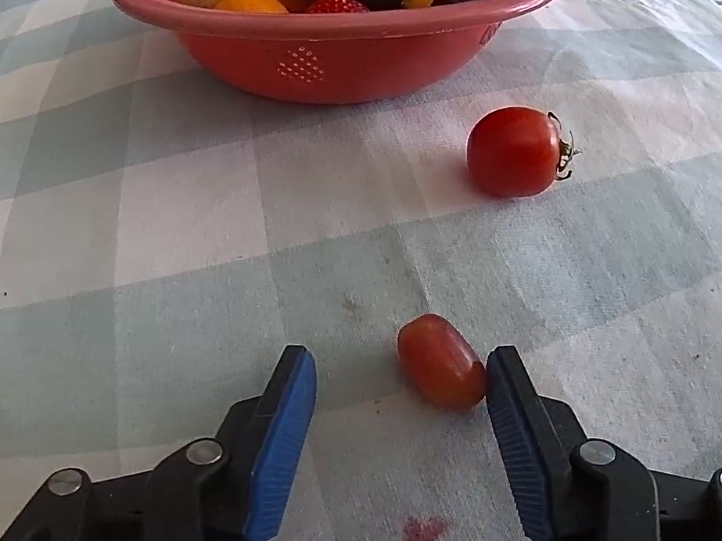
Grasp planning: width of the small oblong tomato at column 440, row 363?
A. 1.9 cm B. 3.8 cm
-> A.
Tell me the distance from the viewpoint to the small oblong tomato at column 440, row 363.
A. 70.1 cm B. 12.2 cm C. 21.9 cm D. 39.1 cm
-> B.
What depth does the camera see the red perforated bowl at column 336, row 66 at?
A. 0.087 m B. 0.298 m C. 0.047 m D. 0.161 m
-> D.
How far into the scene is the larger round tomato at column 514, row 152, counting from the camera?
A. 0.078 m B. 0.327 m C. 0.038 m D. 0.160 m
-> D.
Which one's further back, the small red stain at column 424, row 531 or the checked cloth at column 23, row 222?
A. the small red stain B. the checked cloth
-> B.
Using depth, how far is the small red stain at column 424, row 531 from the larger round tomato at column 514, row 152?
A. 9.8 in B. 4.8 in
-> B.
